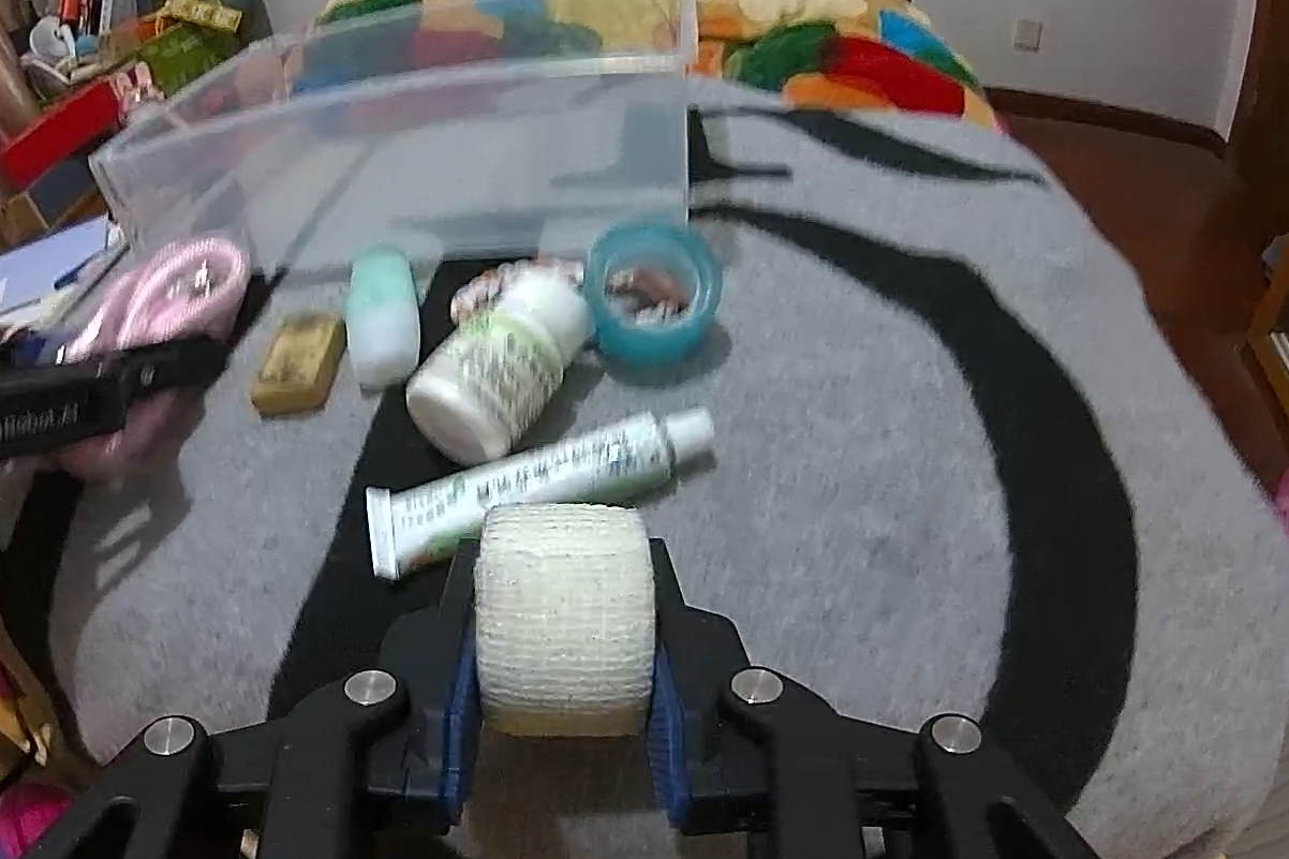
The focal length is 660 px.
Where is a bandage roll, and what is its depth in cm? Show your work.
Position in the image: (566, 615)
Opposite edges: (474, 620), (655, 620)
Size in pixels = 655 - 474 = 181 px
Physical size ~ 2.6 cm
Distance = focal length * physical size / size in pixels = 660 * 2.6 / 181 = 9.5 cm
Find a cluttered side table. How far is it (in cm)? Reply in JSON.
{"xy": [136, 8], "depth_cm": 133.8}
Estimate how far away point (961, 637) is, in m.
0.114
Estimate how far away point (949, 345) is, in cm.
17.0
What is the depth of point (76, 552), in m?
0.169
